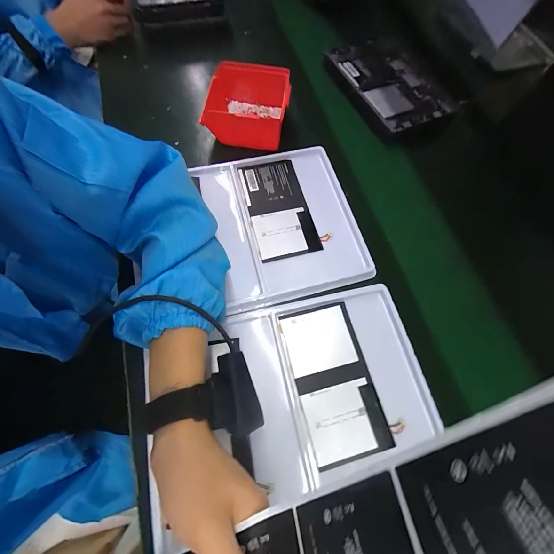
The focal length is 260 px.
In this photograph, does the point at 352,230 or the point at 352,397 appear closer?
the point at 352,397

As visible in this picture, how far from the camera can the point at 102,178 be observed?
0.221 metres

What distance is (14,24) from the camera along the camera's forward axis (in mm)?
469

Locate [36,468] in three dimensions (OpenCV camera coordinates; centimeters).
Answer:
(-19.4, 15.4, 21.2)

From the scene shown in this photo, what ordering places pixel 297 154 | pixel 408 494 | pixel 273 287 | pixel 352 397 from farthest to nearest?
pixel 297 154 > pixel 273 287 > pixel 352 397 > pixel 408 494

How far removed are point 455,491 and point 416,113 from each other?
583mm

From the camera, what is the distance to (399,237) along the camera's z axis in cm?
72.0

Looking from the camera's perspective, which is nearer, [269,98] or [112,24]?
[269,98]

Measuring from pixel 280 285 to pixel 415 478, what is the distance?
26.3 centimetres

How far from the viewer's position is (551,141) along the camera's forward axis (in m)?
0.461

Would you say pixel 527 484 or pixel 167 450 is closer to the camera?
pixel 527 484

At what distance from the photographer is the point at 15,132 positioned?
7.00 inches

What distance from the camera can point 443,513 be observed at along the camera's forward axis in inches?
3.91

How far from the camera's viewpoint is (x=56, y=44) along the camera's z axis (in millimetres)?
498

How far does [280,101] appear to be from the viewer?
1.519ft

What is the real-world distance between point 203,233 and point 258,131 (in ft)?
0.765

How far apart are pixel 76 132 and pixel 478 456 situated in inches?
13.28

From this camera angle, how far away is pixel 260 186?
0.422 meters

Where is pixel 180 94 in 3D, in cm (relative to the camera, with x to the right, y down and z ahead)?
(-20.3, -38.3, 55.1)

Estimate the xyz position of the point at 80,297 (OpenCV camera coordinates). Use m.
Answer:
(-0.206, 0.021, 0.275)

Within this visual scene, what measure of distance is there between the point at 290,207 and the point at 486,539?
0.377 m

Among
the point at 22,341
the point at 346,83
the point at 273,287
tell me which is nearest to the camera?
the point at 22,341

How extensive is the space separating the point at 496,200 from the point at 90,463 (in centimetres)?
81.7
